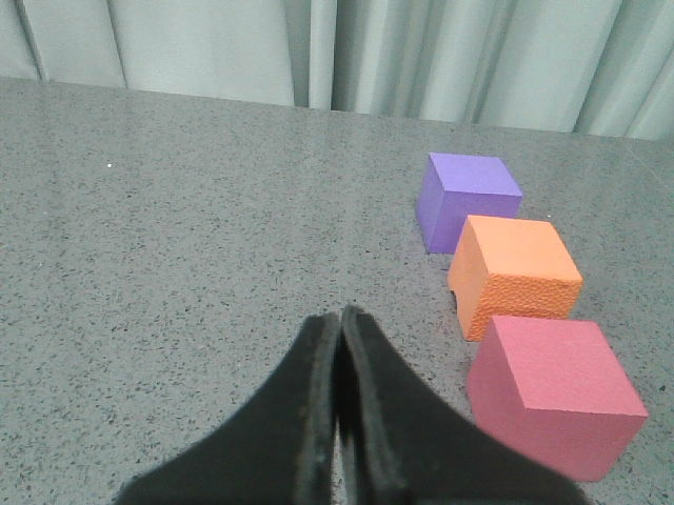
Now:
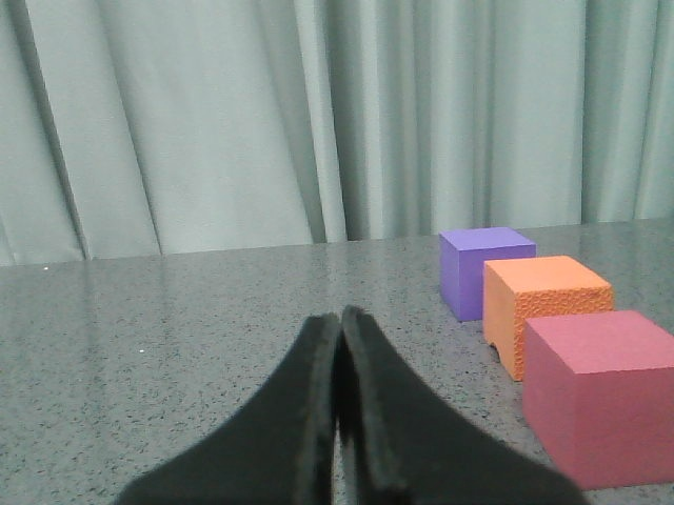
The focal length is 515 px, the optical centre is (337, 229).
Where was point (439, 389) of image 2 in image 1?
[394, 339]
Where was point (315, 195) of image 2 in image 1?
[304, 50]
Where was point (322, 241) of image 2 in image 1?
[304, 104]
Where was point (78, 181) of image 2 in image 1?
out of view
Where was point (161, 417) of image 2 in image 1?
[124, 329]
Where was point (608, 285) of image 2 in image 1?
[579, 279]
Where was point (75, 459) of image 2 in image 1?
[39, 370]
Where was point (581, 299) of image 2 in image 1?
[550, 287]
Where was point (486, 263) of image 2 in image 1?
[468, 218]
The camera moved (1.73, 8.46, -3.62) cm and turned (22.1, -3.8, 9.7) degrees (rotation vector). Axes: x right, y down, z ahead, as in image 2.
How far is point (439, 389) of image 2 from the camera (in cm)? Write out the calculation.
Same point in image 1: (394, 339)
Lens distortion: small
Corrected for the turn = (394, 339) rotated by (-22.1, 3.8, -9.7) degrees = (483, 563)
Shift in y = 563 - 389 = 174 px
Pixels from centre = 563 - 229 = 334 px
Depth = (focal length * move down - pixels from centre * move ahead) / shift = (515 * 8.46 - 334 * (-3.62)) / 174 = (4356.9 - (-1209.08)) / 174 = 5565.98 / 174 = 32.0 cm
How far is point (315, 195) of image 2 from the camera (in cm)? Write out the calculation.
Same point in image 1: (304, 50)
Lens distortion: small
Corrected for the turn = (304, 50) rotated by (-22.1, 3.8, -9.7) degrees = (328, 260)
Shift in y = 260 - 195 = 65 px
Pixels from centre = 260 - 229 = 31 px
Depth = (focal length * move down - pixels from centre * move ahead) / shift = (515 * 8.46 - 31 * (-3.62)) / 65 = (4356.9 - (-112.22)) / 65 = 4469.12 / 65 = 68.8 cm
